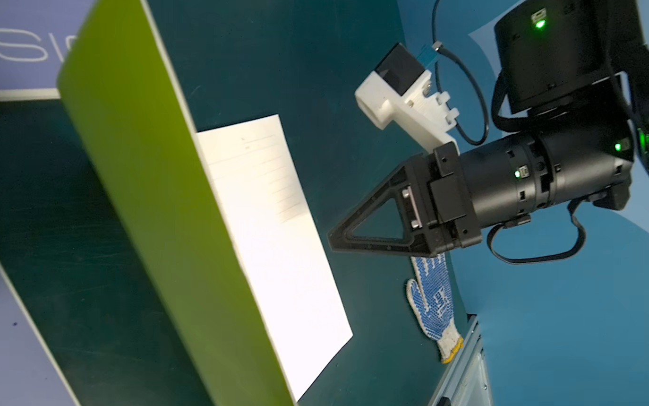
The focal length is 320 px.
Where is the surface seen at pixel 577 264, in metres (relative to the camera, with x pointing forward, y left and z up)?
(0.506, -0.409, -0.095)

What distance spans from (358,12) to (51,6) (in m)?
0.32

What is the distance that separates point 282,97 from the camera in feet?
0.96

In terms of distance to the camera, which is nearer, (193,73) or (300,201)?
(193,73)

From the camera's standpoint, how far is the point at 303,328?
0.27 metres

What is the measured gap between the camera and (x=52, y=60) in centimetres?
17.2

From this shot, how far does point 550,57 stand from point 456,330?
41.0 centimetres

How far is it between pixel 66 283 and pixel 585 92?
0.32m

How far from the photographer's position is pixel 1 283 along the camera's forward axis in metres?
0.14

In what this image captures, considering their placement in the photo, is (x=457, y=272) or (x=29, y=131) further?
(x=457, y=272)

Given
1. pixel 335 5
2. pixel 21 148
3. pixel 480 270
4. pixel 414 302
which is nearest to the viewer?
pixel 21 148

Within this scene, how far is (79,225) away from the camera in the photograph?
0.17 m

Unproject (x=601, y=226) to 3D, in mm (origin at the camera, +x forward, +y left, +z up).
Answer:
(480, -417, -35)

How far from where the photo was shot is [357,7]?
417 mm

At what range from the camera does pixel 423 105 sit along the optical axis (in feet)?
0.84

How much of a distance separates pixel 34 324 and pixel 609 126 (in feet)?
1.11

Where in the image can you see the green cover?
(169, 222)

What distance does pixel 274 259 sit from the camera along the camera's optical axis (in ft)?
0.84
